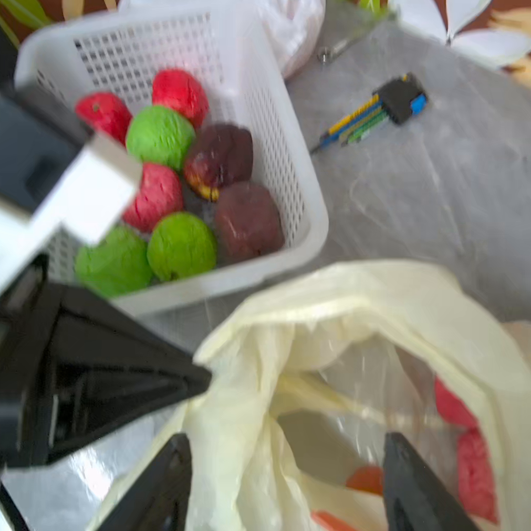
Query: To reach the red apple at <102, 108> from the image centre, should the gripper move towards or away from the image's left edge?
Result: Towards.
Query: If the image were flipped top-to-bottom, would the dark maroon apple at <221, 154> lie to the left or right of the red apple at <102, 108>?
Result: Right.
